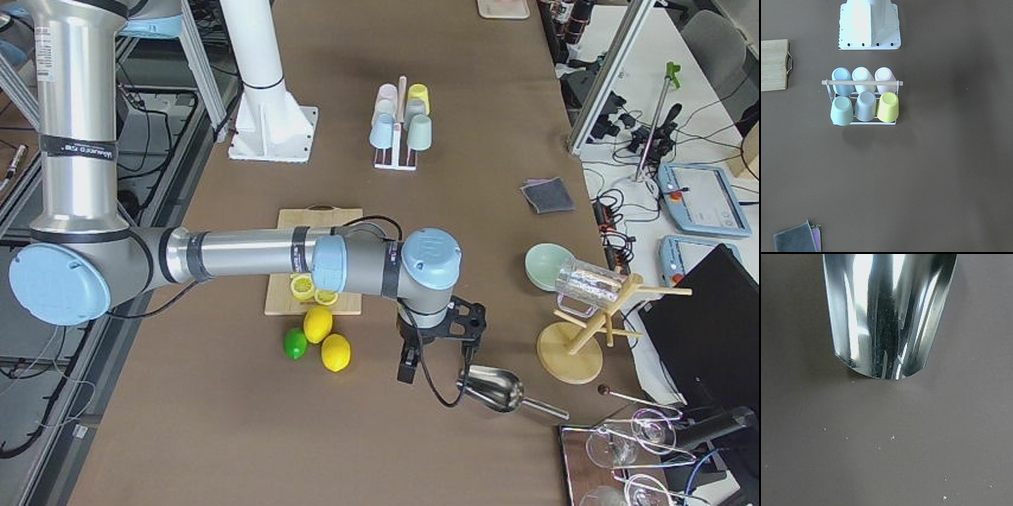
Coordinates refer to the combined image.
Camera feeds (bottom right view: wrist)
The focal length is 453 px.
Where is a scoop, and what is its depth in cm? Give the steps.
Pixel: (891, 273)
Edge pixels: (825, 277), (951, 277)
Size in pixels = 951 - 825 = 126 px
Real size: about 9.1 cm
Depth = focal length * real size / size in pixels = 453 * 9.1 / 126 = 32.7 cm
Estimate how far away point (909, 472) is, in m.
0.360
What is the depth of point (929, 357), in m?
0.360
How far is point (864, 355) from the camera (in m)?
0.342
